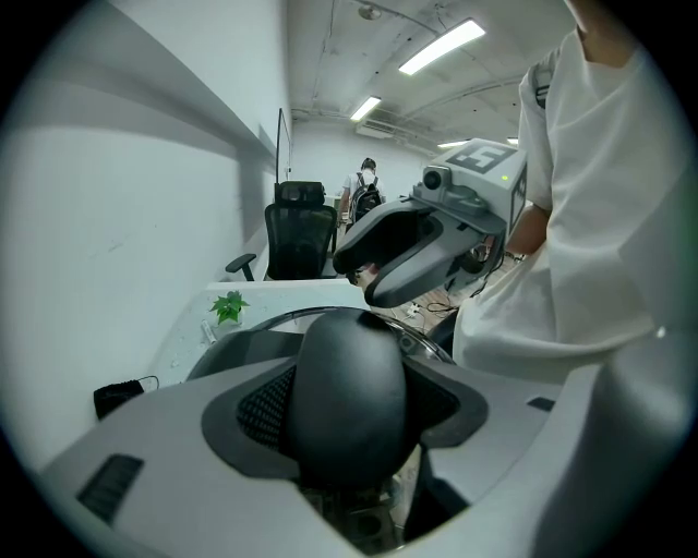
what depth is pixel (433, 184) at
Measure in inches. -> 5.1 inches
Farther one, pixel (317, 379) or pixel (209, 274)? -> Pixel (209, 274)
I'd like the distance from the camera to pixel (399, 362). Measure in inches. -> 3.8 inches
From where the camera sits, does pixel (406, 154) lie nearer than pixel (276, 293)? -> No
Between pixel (276, 293) and pixel (209, 274), what's the distance? Measure in inches. -> 18.3 inches
Could you tell me how far apart pixel (406, 154) and pixel (196, 320) really are? Measure in inches. -> 238.2 inches
Q: distance between pixel (433, 184) and pixel (317, 379)? Measure in inches. -> 7.0 inches
What's the camera's distance to pixel (196, 320)? Measure in inches. -> 15.7 inches
